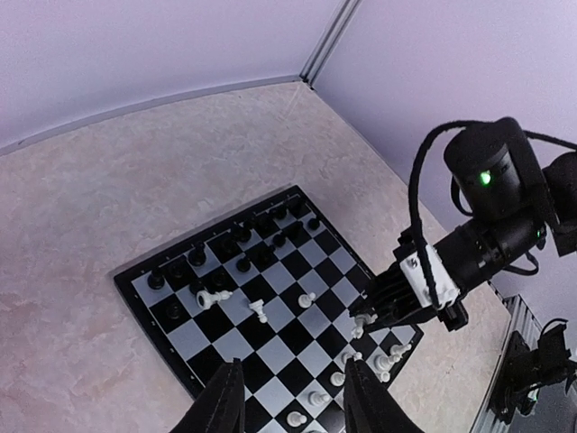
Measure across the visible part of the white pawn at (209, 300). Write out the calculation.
Physical span ≈ 2.9 cm
Edges: (196, 300), (224, 300)
Span in the image = 224 − 196 = 28 px
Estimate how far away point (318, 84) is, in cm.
75.6
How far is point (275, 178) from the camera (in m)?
0.475
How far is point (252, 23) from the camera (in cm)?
49.8
